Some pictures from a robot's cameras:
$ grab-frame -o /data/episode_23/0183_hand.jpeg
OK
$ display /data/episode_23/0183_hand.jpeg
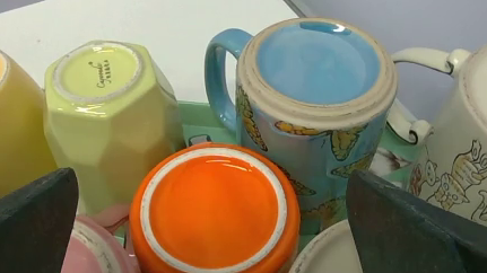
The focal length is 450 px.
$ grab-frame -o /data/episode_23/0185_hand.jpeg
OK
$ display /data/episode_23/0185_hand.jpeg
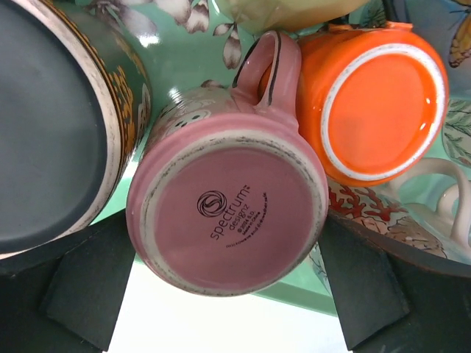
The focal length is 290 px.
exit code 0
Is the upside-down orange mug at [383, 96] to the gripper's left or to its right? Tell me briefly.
Right!

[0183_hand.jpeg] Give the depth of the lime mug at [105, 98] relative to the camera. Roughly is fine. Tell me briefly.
Maybe 0.23 m.

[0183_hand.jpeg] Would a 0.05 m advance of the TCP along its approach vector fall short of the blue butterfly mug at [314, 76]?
yes

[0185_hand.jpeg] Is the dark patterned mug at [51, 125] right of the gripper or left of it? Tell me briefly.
Left, as far as I can tell.

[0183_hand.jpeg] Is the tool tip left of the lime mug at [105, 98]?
no

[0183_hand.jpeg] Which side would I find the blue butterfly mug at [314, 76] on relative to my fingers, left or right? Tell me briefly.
My answer: right.

